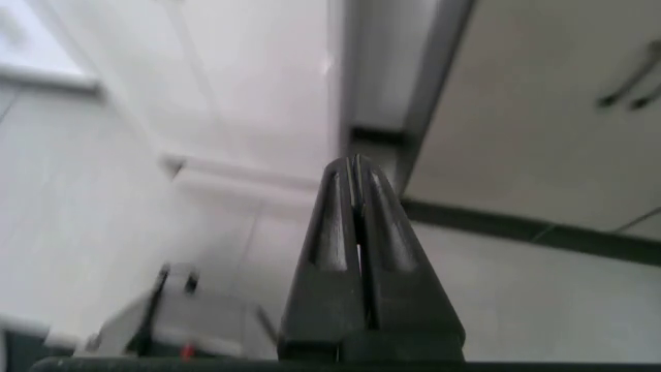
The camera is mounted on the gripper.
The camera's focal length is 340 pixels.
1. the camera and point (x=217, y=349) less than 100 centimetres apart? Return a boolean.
True
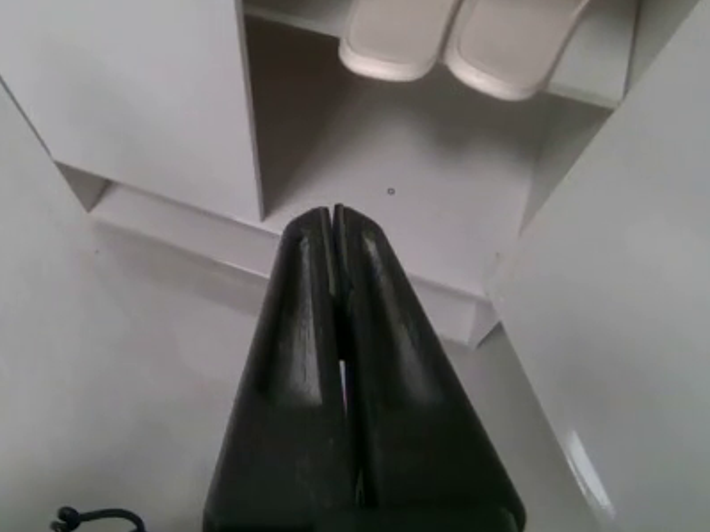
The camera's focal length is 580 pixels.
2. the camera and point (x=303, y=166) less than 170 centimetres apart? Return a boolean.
True
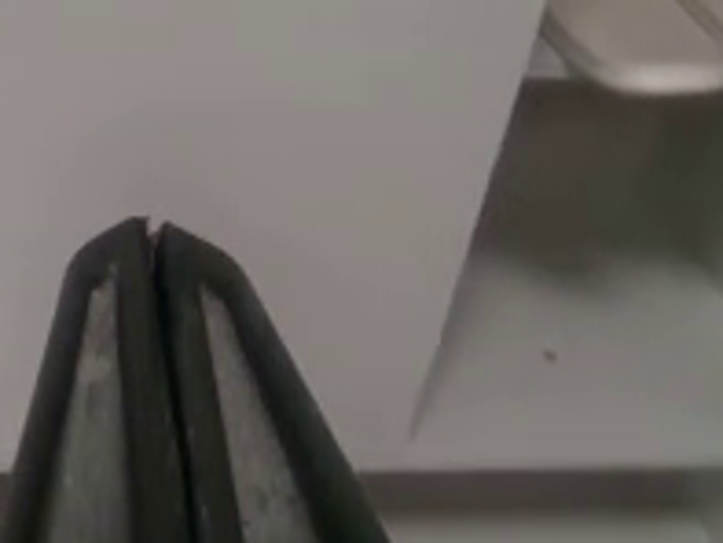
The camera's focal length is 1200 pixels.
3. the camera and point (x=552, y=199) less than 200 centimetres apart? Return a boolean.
True
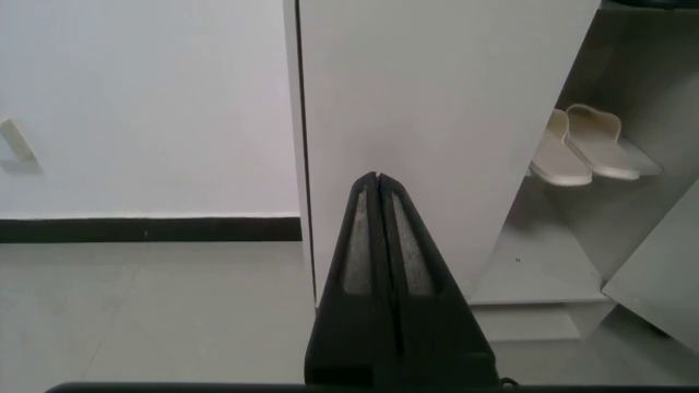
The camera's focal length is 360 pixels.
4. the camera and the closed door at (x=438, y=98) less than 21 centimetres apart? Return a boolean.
False
